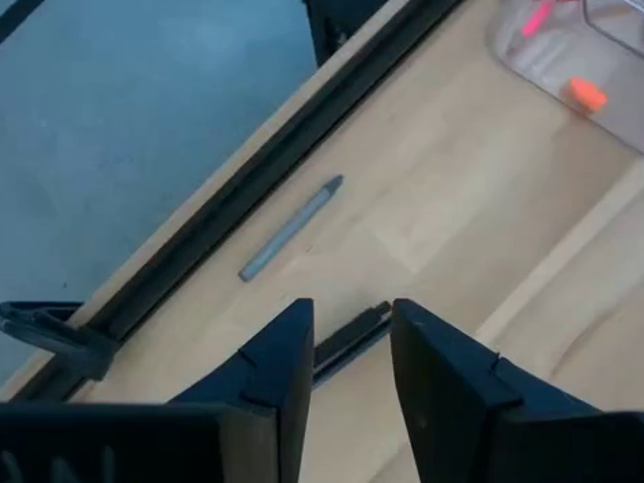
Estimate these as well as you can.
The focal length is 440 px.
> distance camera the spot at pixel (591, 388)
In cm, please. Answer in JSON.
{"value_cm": 25}
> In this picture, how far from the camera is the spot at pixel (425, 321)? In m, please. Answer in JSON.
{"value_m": 0.09}
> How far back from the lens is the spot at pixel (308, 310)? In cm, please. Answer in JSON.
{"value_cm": 10}
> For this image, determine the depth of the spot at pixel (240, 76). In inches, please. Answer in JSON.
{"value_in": 47}
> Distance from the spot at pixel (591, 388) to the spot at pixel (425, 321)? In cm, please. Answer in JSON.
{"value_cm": 21}
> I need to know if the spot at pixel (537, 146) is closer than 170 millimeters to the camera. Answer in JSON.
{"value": false}
